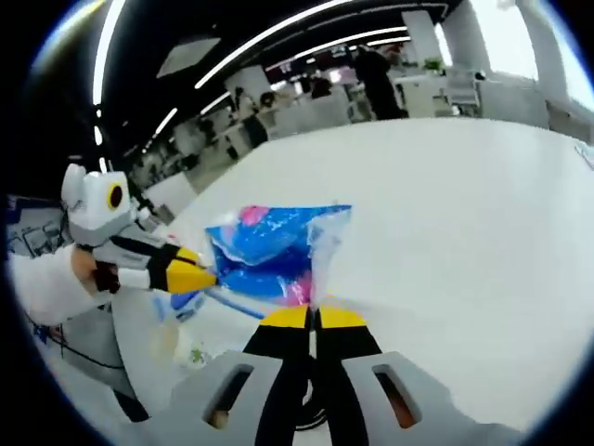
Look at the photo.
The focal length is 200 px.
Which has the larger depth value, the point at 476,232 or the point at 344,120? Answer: the point at 344,120
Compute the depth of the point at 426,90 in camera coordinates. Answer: 196.0 cm
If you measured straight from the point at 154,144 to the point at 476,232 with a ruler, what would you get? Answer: 550.1 cm
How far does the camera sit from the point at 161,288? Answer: 13.2 cm
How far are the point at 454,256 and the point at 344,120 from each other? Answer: 88.9 cm
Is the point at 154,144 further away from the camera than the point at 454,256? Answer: yes
